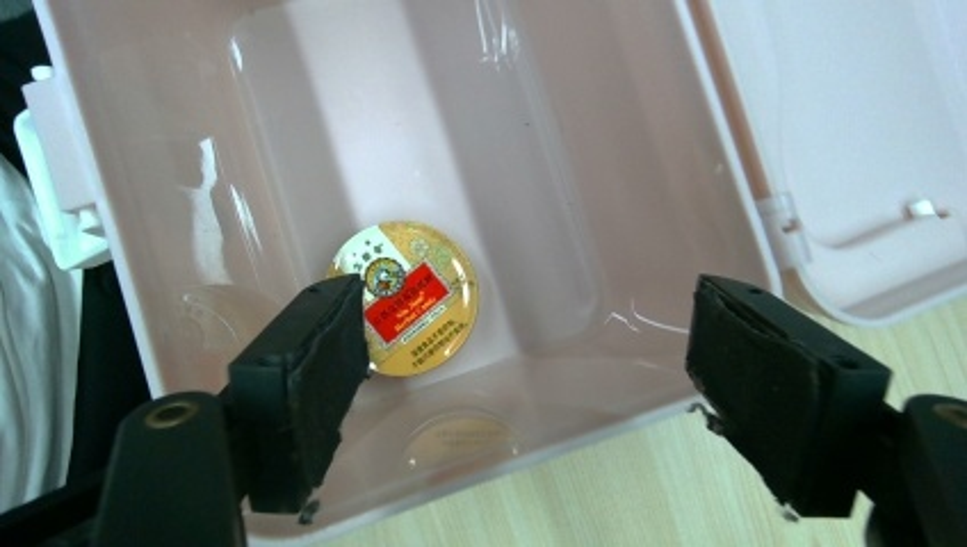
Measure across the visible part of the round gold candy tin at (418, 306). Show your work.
Actual size ≈ 6.7 cm
Edge pixels: (379, 227), (446, 362)
Apparent size = √((446 − 379)² + (362 − 227)²) = 151 px
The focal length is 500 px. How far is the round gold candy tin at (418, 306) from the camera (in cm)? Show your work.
Distance from the camera = focal length × actual size / apparent size = 500 × 6.7 / 151 = 22.2 cm
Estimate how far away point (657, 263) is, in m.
0.186
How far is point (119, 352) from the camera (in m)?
0.277
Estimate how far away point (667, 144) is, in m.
0.159
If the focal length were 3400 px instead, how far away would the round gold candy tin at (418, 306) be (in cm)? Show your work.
Distance from the camera = focal length × actual size / apparent size = 3400 × 6.7 / 151 = 150.9 cm
